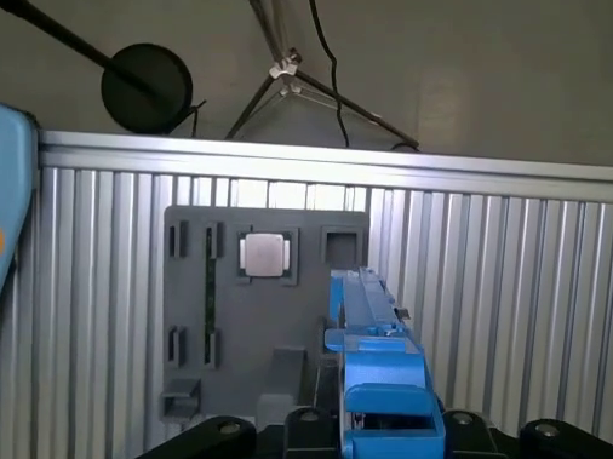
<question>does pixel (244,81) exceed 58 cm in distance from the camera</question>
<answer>Yep</answer>
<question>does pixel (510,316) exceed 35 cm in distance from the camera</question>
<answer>Yep</answer>
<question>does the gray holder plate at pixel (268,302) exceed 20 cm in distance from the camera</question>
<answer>Yep</answer>
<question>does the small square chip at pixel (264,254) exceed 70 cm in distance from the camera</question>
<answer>Nope</answer>
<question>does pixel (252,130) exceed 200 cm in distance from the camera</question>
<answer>Nope</answer>
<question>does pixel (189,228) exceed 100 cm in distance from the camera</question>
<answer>Nope</answer>
